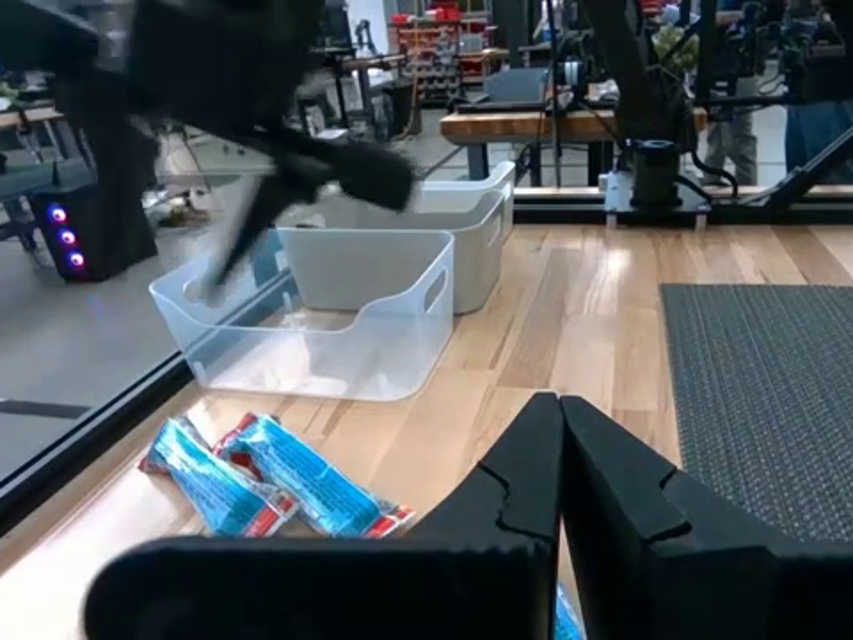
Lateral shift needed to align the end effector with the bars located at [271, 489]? 143 millimeters left
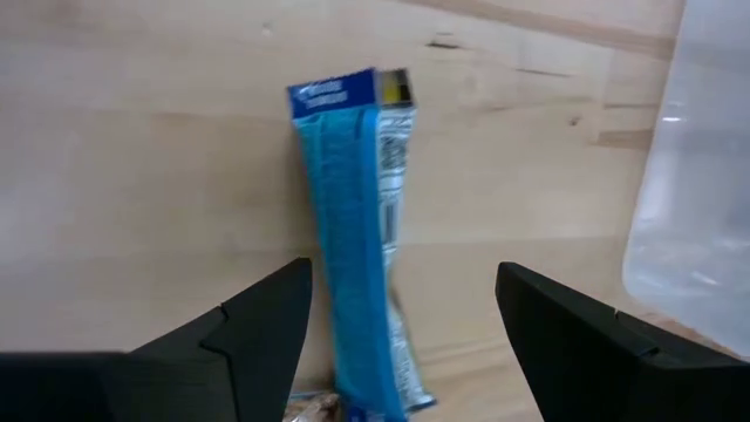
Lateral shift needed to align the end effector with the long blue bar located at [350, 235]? 19 millimeters left
